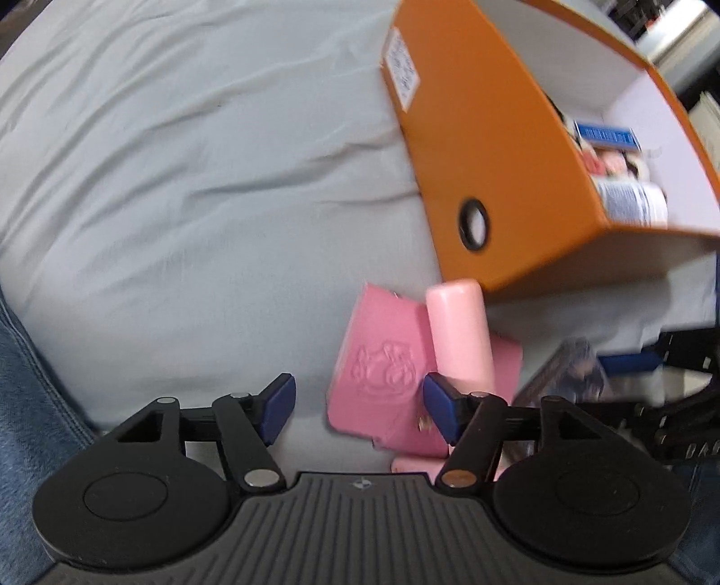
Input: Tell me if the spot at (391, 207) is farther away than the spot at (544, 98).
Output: Yep.
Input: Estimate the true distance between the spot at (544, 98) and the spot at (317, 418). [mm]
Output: It's about 179 millimeters.
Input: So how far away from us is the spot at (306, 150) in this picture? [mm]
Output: 197 millimeters from the camera.
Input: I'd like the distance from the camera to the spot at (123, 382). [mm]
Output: Estimated at 146 millimeters.
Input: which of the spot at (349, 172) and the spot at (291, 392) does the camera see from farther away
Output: The spot at (349, 172).
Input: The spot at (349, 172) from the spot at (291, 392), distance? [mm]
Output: Looks like 138 millimeters.
